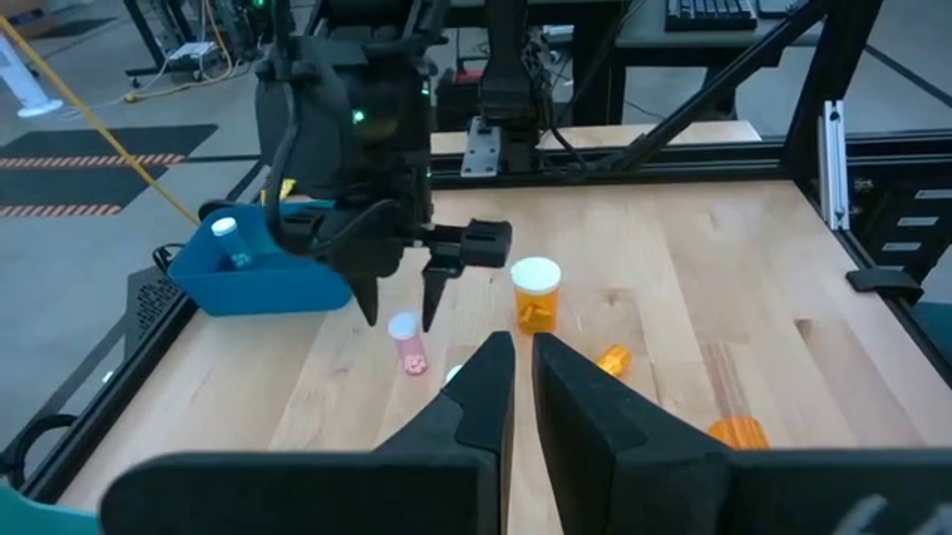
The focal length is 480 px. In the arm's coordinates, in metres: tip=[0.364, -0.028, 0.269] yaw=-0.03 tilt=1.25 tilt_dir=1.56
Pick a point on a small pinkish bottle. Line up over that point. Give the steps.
Small pinkish bottle: at (405, 341)
Spot straight below the gripper: below the image
Gap right in the image ~ -0.091 m
Gap up in the image ~ 0.213 m
Image right, in the arm's axes = (cos(yaw), sin(yaw)) = (cos(-0.03), sin(-0.03)) = (1.000, -0.030)
Image up, in the arm's axes = (-sin(yaw), cos(yaw)) = (0.030, 1.000)
Move = gap right * image right + gap up * image up = -0.091 * (1.000, -0.030) + 0.213 * (0.030, 1.000) = (-0.085, 0.216) m
Goal = tip + move = (0.364, -0.028) + (-0.085, 0.216) = (0.279, 0.188) m
Distance to move = sqrt((-0.085)**2 + 0.216**2) = 0.232 m
Lined up already (within 0.02 m)? 0.232 >= 0.02, so no
